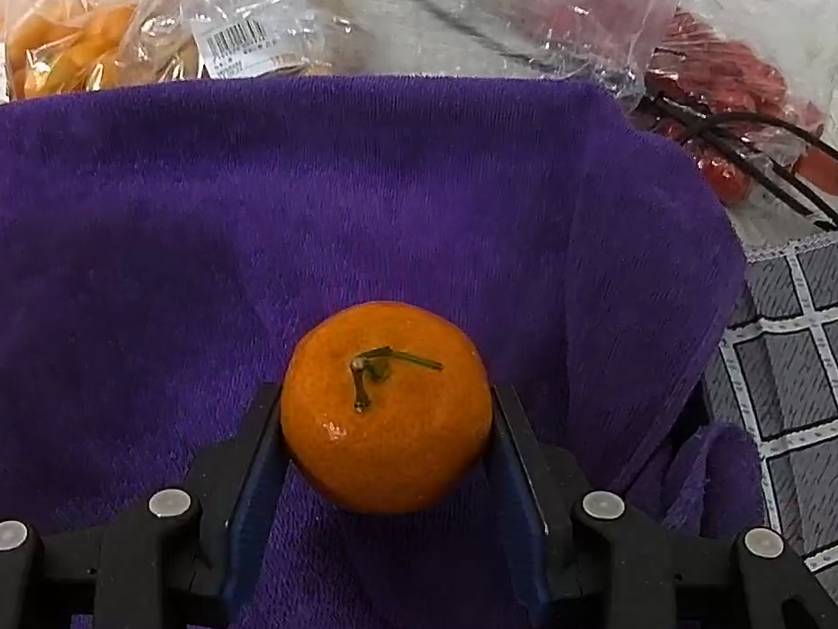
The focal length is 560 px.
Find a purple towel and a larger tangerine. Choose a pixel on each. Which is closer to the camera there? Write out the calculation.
Purple towel: at (241, 231), depth ~ 18.2 cm
Larger tangerine: at (387, 403), depth ~ 9.3 cm
Depths: 9.3 < 18.2
Closer to the camera: larger tangerine
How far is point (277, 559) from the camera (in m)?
0.117
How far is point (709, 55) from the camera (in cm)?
20.6
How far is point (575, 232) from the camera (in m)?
0.163
